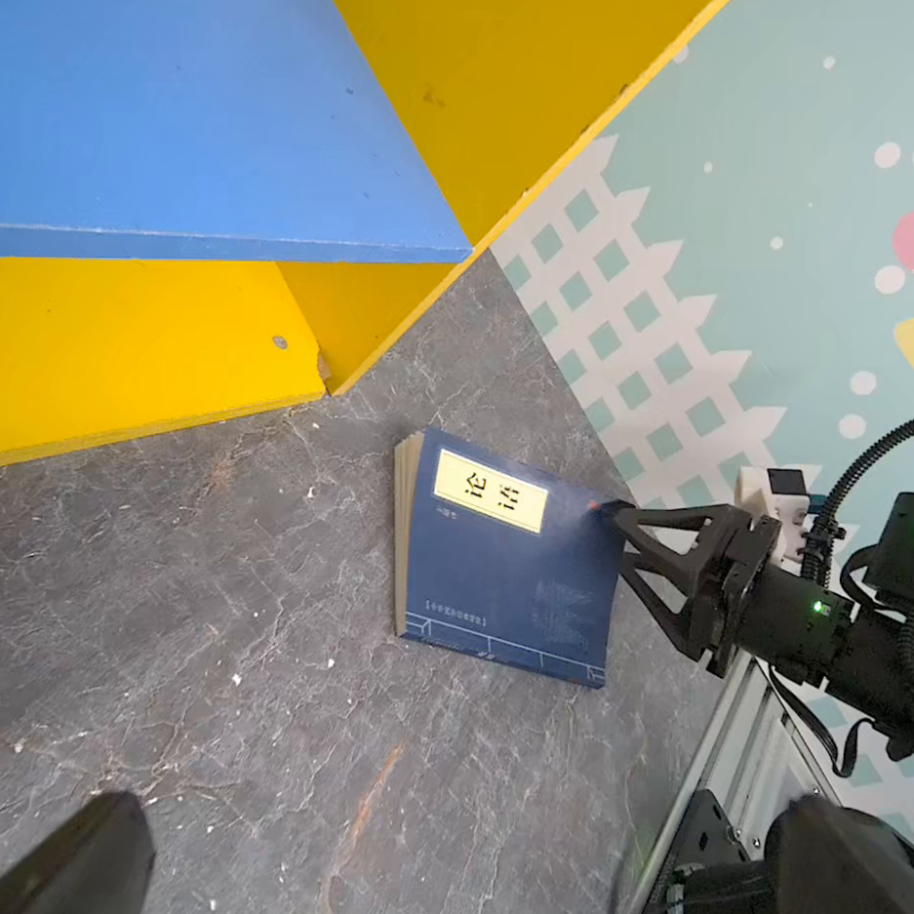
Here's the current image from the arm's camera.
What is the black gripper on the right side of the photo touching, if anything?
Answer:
It appears to be touching the edge of a dark blue book.
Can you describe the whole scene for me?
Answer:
A dark blue book with a yellow title label lies on a grey, marble-patterned surface, with a black robot gripper reaching it from the right. A yellow and blue shelf-like unit stands at the upper left. Behind is a pale green wall decorated with a white fence and dots.
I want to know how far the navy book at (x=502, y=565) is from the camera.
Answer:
43.8 centimeters
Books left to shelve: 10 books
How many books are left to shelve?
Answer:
10 books
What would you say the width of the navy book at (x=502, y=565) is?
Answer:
12.5 centimeters
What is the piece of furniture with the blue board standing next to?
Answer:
It is standing next to a pale green wall with a white fence pattern.
